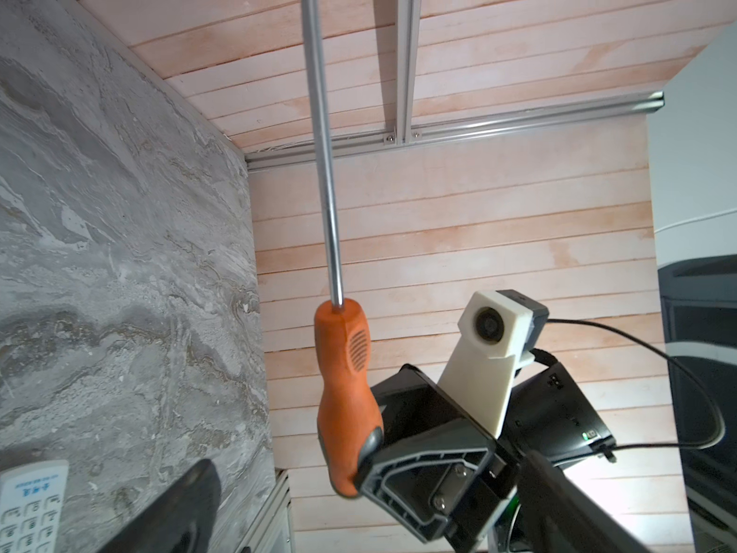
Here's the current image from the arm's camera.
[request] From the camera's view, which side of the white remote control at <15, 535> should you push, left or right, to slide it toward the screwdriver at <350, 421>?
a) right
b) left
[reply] b
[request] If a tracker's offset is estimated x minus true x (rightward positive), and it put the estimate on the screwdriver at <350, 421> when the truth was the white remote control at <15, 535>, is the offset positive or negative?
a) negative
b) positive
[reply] b
